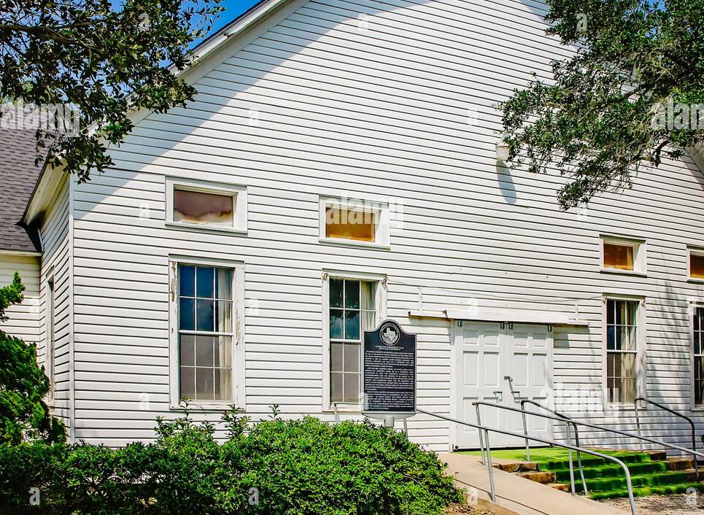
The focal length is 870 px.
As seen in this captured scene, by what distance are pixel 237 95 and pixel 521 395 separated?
679 centimetres

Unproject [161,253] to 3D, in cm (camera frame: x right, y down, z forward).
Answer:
(-262, -6, 1201)

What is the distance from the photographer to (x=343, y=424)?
1162 centimetres

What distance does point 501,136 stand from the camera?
15.0 meters

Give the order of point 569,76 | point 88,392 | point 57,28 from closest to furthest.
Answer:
point 57,28
point 88,392
point 569,76

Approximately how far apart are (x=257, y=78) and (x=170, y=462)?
19.3ft

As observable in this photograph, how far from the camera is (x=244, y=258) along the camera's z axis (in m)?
12.5

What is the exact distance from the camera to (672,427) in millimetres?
16769

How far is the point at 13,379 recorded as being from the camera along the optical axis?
1092 cm

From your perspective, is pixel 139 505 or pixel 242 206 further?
pixel 242 206

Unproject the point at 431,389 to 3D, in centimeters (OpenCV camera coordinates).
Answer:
(125, 207, 1367)

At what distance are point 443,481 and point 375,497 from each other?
142 centimetres

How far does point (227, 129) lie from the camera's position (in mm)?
12645

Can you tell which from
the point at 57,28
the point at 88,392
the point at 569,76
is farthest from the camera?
the point at 569,76

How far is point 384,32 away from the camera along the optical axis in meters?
14.2

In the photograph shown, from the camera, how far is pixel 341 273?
13257 millimetres

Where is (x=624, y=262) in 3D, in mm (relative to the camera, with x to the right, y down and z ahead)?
(5193, 104, 16526)

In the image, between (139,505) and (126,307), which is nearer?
(139,505)

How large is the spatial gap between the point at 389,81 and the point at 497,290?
3.94 meters

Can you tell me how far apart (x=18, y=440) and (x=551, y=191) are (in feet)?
31.7

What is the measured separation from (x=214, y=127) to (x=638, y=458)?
8736mm

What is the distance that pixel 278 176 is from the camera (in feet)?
42.4

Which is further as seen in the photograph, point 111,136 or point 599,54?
point 599,54
